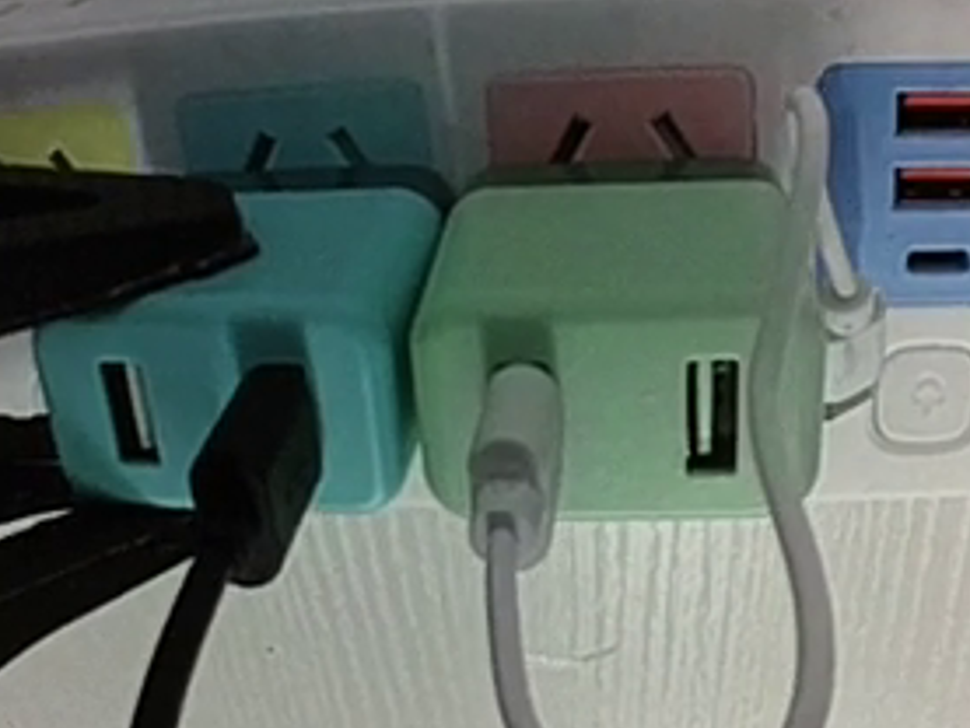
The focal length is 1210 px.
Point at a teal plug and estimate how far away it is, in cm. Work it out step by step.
Location: (138, 376)
Endpoints: (36, 337), (404, 345)
Span in the image = sqrt((404 - 36)^2 + (345 - 337)^2) = 368 px
True span ≈ 4.1 cm
Depth = focal length * true span / span in the image = 1210 * 4.1 / 368 = 13.5 cm
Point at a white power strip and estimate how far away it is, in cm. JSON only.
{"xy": [961, 393], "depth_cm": 16.0}
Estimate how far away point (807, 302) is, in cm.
12.8
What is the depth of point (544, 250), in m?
0.134
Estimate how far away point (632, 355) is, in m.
0.124
